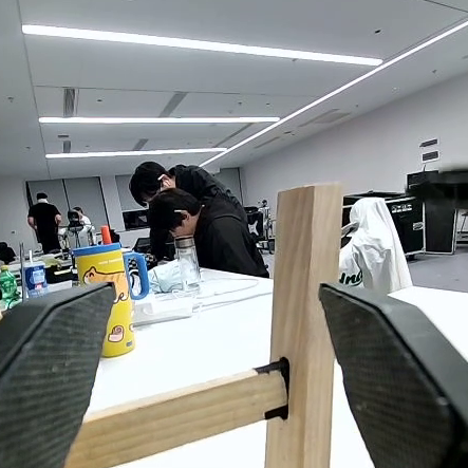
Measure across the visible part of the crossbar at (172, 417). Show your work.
Real size ≈ 2.4 cm
Edge pixels: (166, 394), (180, 445)
Apparent size = √((180 - 166)² + (445 - 394)²) = 53 px
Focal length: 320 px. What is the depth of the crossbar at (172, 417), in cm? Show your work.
Distance from the camera = focal length · real size / apparent size = 320 · 2.4 / 53 = 14.5 cm
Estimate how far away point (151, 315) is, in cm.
75.5
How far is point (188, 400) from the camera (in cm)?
14.9
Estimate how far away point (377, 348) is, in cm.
6.8
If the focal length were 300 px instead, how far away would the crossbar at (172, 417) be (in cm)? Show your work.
Distance from the camera = focal length · real size / apparent size = 300 · 2.4 / 53 = 13.6 cm
